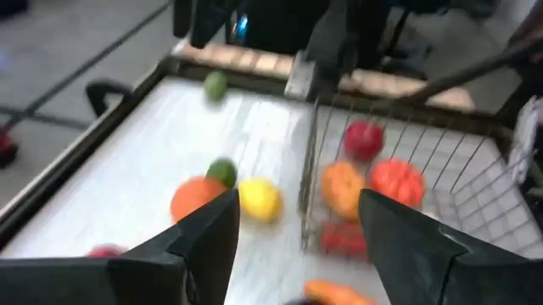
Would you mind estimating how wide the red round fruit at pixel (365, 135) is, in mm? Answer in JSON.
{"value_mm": 62}
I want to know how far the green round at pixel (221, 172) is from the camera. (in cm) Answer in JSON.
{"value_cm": 39.7}
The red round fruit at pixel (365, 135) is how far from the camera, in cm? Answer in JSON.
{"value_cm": 45.1}
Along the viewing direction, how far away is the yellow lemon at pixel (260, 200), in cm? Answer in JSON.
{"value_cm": 36.9}
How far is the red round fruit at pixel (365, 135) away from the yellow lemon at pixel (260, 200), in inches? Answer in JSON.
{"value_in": 8.2}
